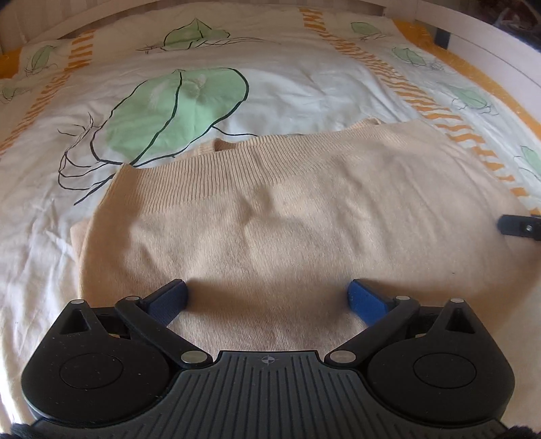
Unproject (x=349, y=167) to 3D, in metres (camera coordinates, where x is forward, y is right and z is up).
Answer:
(0.189, 0.065, 0.046)

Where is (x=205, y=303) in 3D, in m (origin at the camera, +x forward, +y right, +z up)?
(0.131, -0.034, -0.043)

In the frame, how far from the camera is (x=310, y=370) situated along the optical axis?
5.7 cm

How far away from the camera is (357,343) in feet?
0.220

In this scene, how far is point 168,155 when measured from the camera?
24.1cm

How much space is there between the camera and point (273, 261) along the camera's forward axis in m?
0.142

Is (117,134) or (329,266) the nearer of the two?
(329,266)

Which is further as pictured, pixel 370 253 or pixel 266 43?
pixel 266 43

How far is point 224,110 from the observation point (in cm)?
27.1

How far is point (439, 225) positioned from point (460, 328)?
11.9cm

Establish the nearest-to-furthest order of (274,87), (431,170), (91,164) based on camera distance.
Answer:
(431,170), (91,164), (274,87)

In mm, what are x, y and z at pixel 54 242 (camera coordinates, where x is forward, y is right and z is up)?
(167, -191, -16)

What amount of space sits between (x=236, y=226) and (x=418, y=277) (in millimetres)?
120

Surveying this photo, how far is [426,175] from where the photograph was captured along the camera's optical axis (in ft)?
0.622

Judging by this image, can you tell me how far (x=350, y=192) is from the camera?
172 mm

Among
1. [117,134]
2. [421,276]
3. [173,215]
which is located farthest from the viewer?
[117,134]

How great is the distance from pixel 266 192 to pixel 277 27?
785mm

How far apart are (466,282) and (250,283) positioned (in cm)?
15.0

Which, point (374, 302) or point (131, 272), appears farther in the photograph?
point (131, 272)

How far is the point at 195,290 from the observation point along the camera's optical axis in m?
0.135

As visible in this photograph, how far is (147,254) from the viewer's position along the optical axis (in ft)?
0.491

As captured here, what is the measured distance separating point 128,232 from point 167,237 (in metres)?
0.031

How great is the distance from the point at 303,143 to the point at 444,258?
0.487 ft
